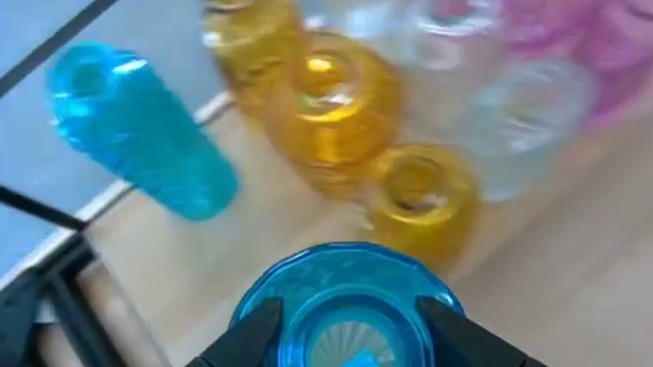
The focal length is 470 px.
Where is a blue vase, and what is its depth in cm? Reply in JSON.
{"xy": [124, 120], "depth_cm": 21.4}
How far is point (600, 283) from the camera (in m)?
0.304
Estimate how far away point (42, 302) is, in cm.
35.9
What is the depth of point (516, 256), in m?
0.318
